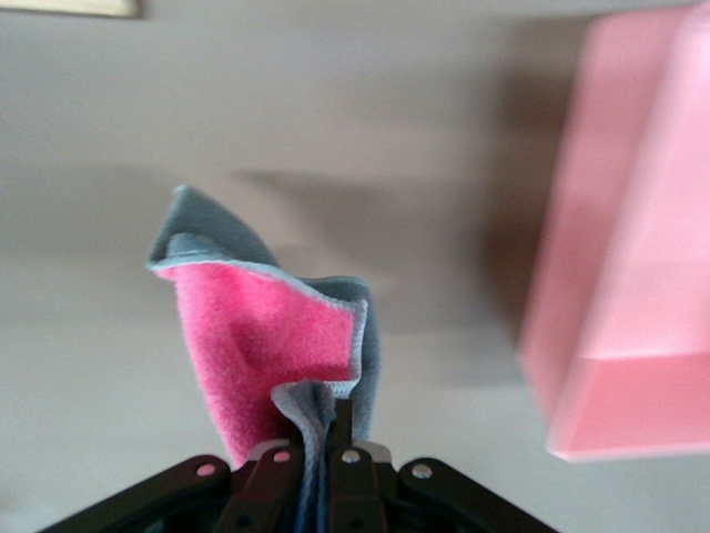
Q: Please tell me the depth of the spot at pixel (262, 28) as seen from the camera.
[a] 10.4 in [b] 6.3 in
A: a
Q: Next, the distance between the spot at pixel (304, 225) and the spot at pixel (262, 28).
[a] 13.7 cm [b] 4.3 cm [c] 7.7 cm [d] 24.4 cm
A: a
